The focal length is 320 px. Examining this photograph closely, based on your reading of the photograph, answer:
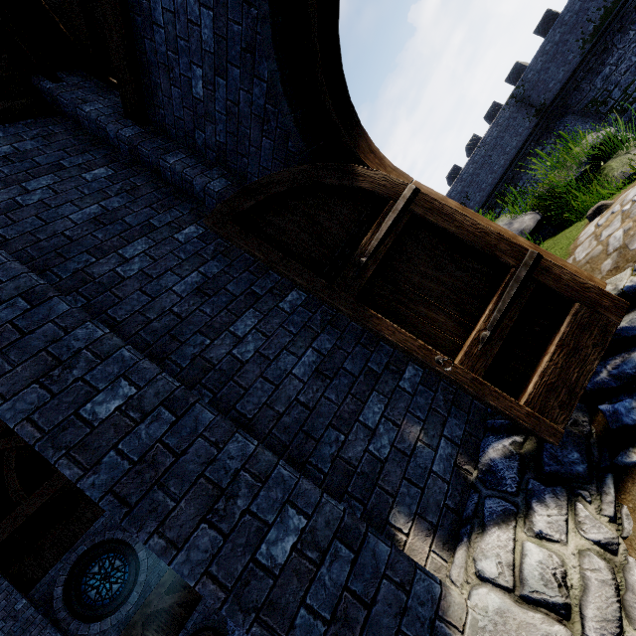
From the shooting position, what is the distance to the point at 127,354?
8.02 ft

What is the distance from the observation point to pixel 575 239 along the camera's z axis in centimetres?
461

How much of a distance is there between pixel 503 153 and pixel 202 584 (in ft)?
92.5

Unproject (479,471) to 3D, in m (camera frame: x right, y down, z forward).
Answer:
(1.42, 1.35, 2.80)

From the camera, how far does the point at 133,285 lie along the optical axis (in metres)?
3.16

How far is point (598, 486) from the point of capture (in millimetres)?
2453

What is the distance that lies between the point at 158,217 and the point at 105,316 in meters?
1.49

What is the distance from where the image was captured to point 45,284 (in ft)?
8.70

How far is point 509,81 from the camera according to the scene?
989 inches

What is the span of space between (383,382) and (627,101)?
95.5 ft

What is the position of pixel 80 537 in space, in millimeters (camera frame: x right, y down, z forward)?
(-8059, 7450, 10812)

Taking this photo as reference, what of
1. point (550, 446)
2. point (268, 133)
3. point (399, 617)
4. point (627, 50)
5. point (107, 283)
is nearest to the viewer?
point (399, 617)

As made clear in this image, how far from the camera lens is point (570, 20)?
18953 millimetres

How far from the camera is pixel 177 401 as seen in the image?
91.4 inches

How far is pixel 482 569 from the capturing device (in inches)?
86.0

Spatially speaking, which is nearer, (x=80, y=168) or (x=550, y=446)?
(x=550, y=446)

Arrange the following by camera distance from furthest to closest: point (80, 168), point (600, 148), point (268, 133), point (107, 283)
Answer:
point (600, 148) > point (80, 168) > point (268, 133) > point (107, 283)

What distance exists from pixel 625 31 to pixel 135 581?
3568 cm

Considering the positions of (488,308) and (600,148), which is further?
(600,148)

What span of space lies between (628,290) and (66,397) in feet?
15.0

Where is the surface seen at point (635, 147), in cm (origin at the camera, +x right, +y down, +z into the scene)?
(535, -287, 536)

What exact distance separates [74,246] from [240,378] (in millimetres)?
2249

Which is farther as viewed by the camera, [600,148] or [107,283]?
[600,148]
